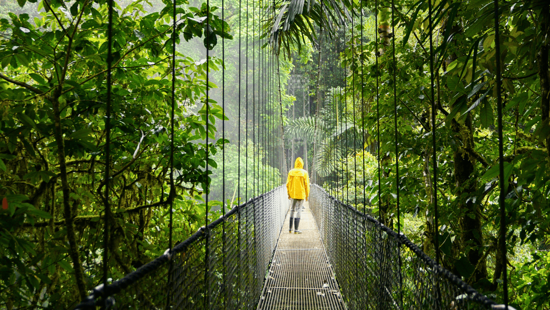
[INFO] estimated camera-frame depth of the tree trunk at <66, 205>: 15.0 ft.
